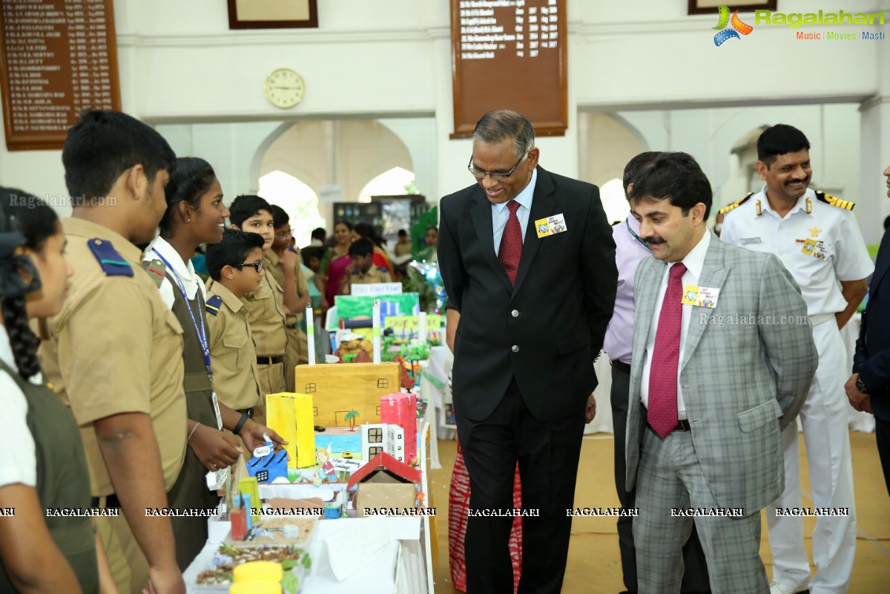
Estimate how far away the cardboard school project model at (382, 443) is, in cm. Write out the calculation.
Edge pixels: (360, 442), (404, 442)
True span: about 13.7 cm
Span in pixels = 404 - 360 = 44 px
Focal length: about 780 px
Distance from the camera = focal length * true span / span in pixels = 780 * 13.7 / 44 = 242.9 cm
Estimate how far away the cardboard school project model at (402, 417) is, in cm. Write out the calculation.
Edge pixels: (402, 392), (405, 462)
True span: about 23.4 cm
Span in pixels = sqrt((405 - 402)^2 + (462 - 392)^2) = 70 px
Distance from the camera = focal length * true span / span in pixels = 780 * 23.4 / 70 = 260.7 cm
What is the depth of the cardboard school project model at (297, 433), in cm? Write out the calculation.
Edge pixels: (287, 392), (291, 468)
True span: about 24.3 cm
Span in pixels = sqrt((291 - 287)^2 + (468 - 392)^2) = 76 px
Distance from the camera = focal length * true span / span in pixels = 780 * 24.3 / 76 = 249.4 cm
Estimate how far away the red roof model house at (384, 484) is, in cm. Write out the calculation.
Edge pixels: (347, 483), (420, 483)
True span: about 19.3 cm
Span in pixels = 420 - 347 = 73 px
Distance from the camera = focal length * true span / span in pixels = 780 * 19.3 / 73 = 206.2 cm
